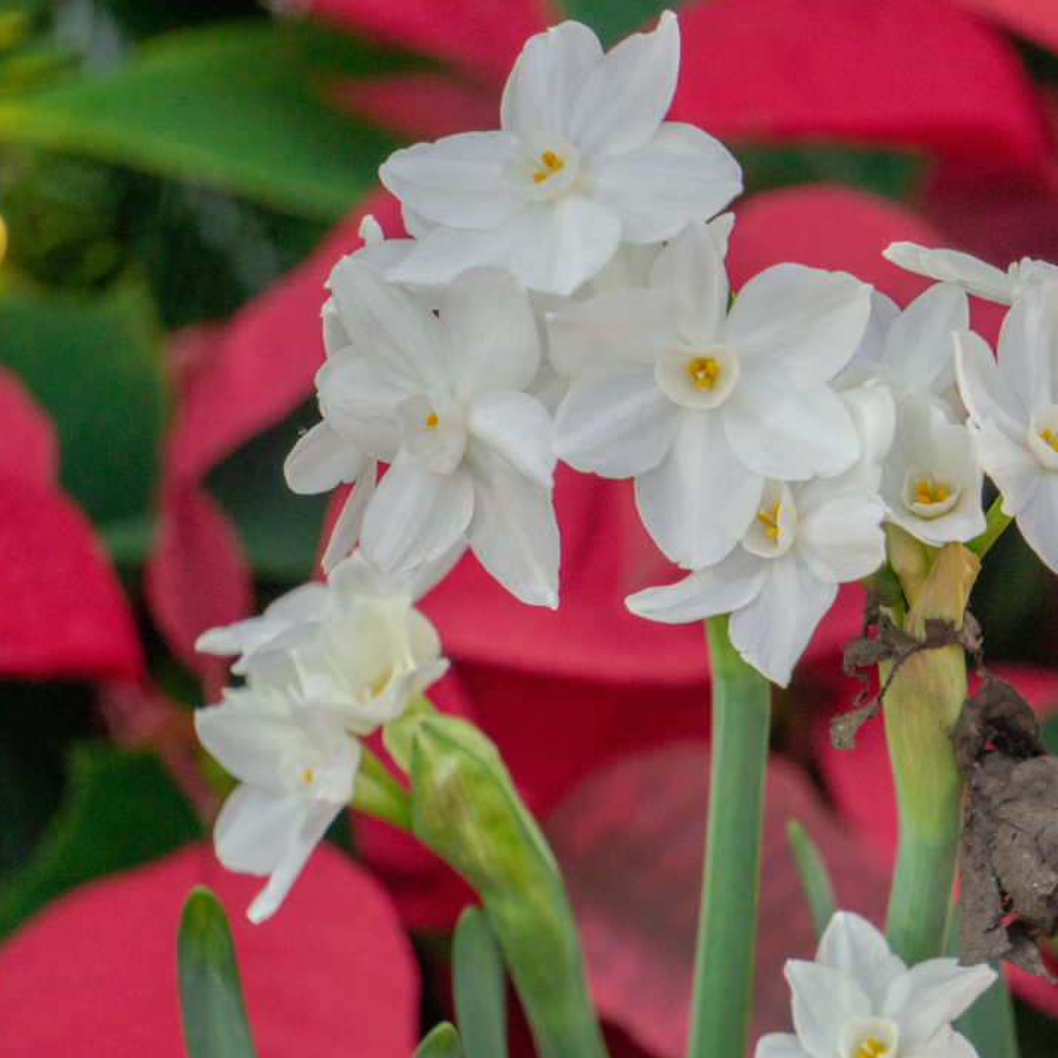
Can you estimate how wide the white flower petal near (514, 530) actually is?
-> 0.9 cm
I'd like the real length of the white flower petal near (514, 530), please.
-> 1.6 cm
